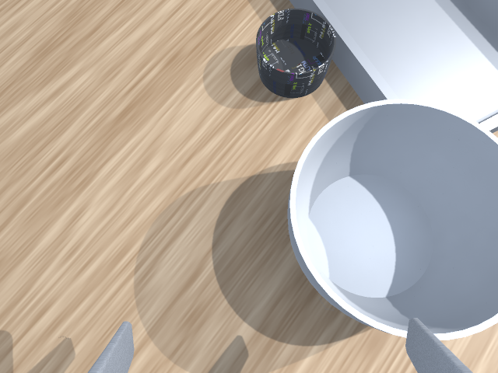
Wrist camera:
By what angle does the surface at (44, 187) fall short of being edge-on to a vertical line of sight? 90 degrees
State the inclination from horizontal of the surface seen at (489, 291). 87 degrees
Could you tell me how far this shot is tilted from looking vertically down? 18 degrees
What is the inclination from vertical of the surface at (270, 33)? 3 degrees
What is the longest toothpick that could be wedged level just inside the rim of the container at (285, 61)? 5 centimetres
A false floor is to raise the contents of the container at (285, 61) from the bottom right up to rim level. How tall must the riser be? 3 centimetres
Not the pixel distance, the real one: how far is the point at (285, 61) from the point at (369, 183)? 12 centimetres
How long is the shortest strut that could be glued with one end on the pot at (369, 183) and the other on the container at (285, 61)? 6 centimetres
